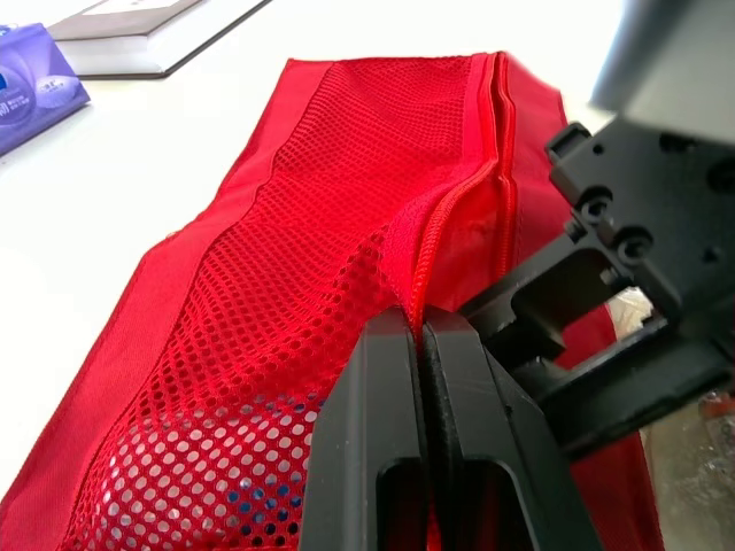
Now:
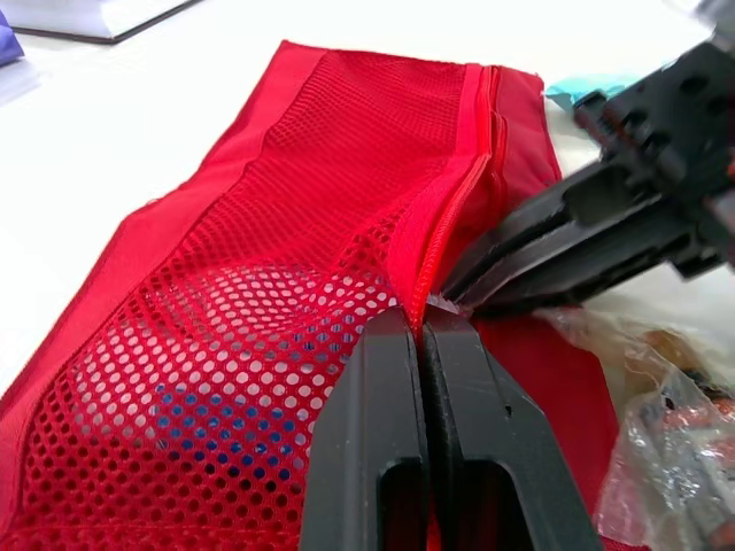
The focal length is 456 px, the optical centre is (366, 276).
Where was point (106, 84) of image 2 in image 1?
[157, 115]
